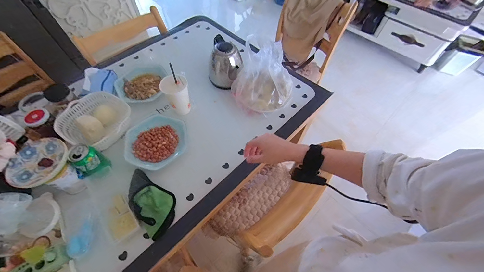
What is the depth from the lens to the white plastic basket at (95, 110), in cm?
69.2
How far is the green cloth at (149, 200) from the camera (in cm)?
57.7
